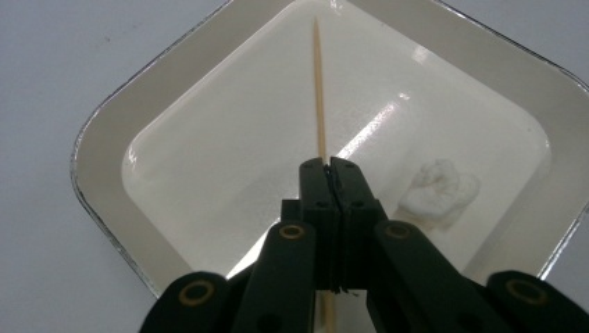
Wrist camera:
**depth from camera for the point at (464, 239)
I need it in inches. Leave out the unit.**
4.2

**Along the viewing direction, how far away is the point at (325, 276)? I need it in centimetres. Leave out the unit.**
7.8

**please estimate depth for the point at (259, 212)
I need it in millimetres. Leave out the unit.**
115

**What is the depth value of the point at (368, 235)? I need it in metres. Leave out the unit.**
0.073

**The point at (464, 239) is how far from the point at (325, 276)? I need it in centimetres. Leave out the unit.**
6.0

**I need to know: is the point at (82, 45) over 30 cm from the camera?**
No

